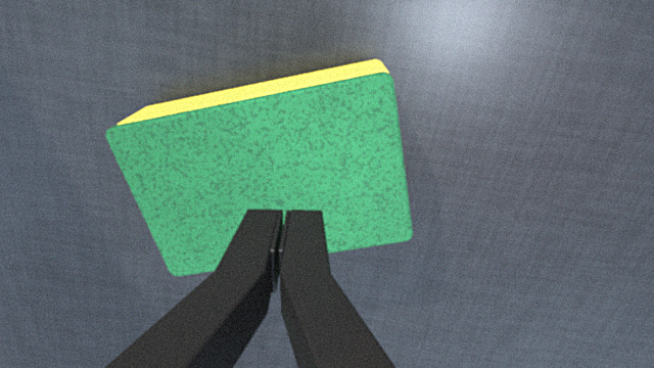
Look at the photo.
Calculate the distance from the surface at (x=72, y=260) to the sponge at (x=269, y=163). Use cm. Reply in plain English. The vector from the surface at (x=72, y=260) to the sponge at (x=269, y=163) has a length of 14.5cm.
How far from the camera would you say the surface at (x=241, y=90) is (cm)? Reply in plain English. The camera sees the surface at (x=241, y=90) at a depth of 16.1cm.
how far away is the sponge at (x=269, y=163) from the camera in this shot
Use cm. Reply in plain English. The photo places the sponge at (x=269, y=163) at a depth of 14.9cm.
